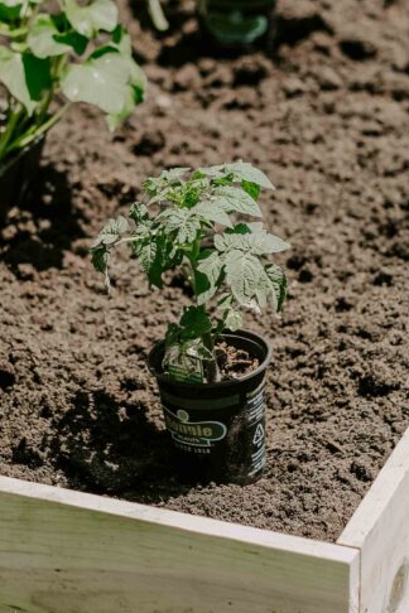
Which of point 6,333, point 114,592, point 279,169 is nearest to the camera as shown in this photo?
point 114,592

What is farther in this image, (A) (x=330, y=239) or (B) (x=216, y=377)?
(A) (x=330, y=239)

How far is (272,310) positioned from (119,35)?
70 cm

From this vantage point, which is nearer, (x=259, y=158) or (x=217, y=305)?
(x=217, y=305)

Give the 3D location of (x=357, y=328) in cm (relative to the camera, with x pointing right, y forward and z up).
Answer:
(32, 345, -5)

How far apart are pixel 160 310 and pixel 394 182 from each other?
79 centimetres

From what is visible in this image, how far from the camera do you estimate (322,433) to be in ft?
10.3

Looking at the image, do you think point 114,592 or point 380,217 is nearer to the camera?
point 114,592

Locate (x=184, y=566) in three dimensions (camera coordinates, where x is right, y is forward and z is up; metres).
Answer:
(-0.03, 2.70, -0.42)

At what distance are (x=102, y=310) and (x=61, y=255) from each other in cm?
23

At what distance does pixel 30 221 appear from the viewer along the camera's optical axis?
3.77m

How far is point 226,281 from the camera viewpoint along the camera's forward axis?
2.79 m

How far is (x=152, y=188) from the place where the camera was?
286cm

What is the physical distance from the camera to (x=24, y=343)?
3.37m

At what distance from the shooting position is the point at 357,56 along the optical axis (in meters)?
4.56

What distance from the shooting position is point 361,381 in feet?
10.8

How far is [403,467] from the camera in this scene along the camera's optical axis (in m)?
2.81

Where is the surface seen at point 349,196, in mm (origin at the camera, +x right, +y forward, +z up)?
(348, 3942, 266)

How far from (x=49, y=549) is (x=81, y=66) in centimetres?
115

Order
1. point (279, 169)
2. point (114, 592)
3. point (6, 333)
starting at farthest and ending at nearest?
point (279, 169), point (6, 333), point (114, 592)

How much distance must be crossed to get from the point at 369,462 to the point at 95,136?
4.74 ft

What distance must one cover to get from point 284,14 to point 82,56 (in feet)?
4.25

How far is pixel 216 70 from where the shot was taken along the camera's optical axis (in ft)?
14.8
